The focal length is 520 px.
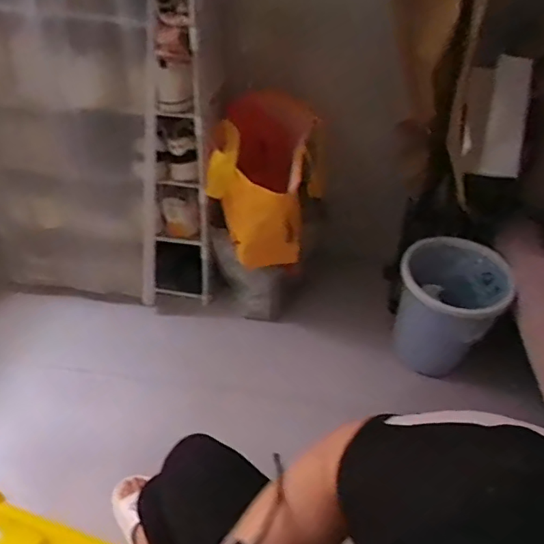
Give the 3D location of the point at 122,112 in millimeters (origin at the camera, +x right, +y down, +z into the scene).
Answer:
(-295, -313, 1030)

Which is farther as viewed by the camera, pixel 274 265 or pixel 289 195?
pixel 274 265

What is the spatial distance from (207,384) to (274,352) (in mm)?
192

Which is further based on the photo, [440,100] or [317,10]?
[317,10]

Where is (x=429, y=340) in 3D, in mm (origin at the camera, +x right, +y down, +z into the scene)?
(378, 163, 1255)

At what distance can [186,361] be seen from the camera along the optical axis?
1357 millimetres

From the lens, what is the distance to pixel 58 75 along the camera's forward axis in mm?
1003

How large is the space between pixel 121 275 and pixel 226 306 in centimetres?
29.0

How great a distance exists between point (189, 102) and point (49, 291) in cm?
63.0

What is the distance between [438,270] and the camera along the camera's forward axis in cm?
127.9

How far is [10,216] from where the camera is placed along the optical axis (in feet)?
3.98

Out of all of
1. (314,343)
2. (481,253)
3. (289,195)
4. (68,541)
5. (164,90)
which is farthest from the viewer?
(314,343)

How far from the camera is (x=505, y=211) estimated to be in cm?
111.4

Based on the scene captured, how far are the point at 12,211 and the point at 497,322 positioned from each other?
3.641ft

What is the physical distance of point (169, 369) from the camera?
4.439 ft

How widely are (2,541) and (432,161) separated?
102.0 centimetres

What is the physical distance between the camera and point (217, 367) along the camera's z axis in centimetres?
135.1

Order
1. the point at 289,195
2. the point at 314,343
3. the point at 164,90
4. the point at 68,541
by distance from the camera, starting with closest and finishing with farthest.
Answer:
the point at 68,541 → the point at 164,90 → the point at 289,195 → the point at 314,343

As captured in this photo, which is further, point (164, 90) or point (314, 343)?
point (314, 343)

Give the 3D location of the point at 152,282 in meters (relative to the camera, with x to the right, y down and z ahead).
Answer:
(-0.293, 0.025, 1.285)

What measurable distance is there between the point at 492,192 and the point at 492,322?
27.5 cm

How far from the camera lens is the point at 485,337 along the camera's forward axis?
1.13 meters

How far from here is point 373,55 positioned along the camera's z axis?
1227mm
